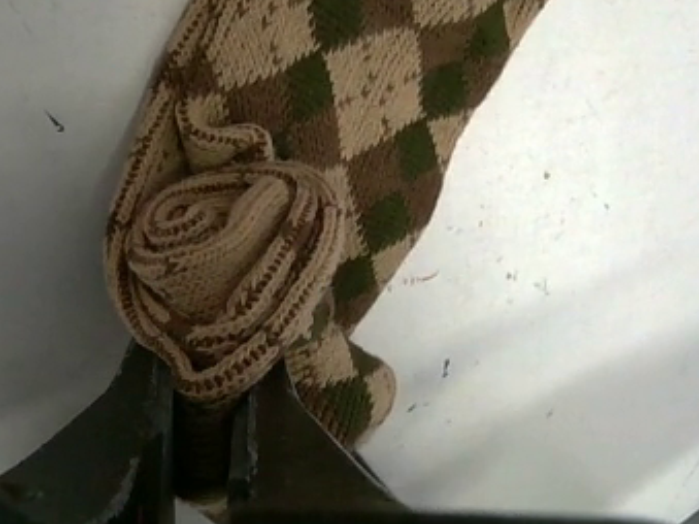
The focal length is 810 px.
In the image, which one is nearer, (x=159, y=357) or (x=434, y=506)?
(x=159, y=357)

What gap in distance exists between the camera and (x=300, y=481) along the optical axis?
80 millimetres

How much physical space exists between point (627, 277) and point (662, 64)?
0.08 metres

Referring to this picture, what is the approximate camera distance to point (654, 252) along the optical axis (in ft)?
1.00

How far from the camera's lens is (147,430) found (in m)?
0.09

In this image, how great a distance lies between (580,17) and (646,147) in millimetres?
67

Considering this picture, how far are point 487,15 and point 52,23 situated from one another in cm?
9.8

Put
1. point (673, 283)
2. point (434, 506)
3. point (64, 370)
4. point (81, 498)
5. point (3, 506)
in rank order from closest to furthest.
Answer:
point (3, 506)
point (81, 498)
point (64, 370)
point (434, 506)
point (673, 283)

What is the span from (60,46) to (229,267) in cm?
4.7

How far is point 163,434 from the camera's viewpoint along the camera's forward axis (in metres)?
0.10

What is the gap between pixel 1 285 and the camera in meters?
0.14

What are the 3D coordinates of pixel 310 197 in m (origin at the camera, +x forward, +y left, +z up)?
(0.140, 0.007, 0.011)

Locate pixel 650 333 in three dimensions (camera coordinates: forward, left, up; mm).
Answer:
(332, -117, -28)

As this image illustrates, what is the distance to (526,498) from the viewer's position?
1.047 feet

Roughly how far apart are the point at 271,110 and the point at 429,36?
1.62 inches

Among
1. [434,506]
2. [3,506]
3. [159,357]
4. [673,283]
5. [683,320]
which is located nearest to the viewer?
[3,506]

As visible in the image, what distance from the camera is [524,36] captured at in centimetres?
21.0

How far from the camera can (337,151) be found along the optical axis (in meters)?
0.17

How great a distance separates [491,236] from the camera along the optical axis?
0.769 ft

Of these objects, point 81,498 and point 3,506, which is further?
point 81,498

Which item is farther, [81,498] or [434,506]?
[434,506]

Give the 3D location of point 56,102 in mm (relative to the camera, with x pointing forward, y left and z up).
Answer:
(134, 50, 28)
